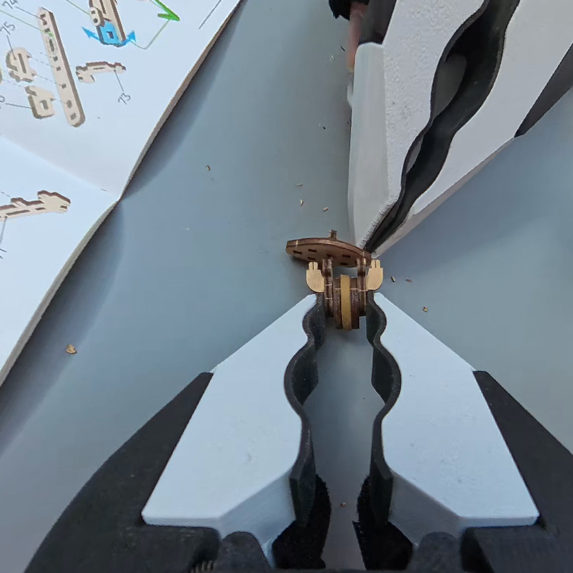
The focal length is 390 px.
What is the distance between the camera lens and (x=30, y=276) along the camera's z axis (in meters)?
0.122

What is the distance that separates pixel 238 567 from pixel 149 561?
14 millimetres

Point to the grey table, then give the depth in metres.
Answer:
(212, 270), 0.148 metres

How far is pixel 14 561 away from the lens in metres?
0.113

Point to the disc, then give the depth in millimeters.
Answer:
(321,251), 144 millimeters

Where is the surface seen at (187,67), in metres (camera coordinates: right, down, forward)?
(-0.032, -0.075, 0.156)

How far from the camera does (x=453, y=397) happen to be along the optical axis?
3.13 inches

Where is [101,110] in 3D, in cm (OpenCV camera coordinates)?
(-5.6, -5.4, 14.4)

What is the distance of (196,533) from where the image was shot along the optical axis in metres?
0.061

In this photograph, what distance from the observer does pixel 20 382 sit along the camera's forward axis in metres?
0.125

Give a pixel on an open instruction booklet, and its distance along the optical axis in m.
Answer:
[37, 70], 0.142 m

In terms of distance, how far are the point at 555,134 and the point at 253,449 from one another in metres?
0.258

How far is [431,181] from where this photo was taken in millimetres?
131

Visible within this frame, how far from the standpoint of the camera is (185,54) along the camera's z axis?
0.157 metres

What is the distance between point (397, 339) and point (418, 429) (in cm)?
3.3

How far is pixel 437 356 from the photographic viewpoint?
9.3 cm
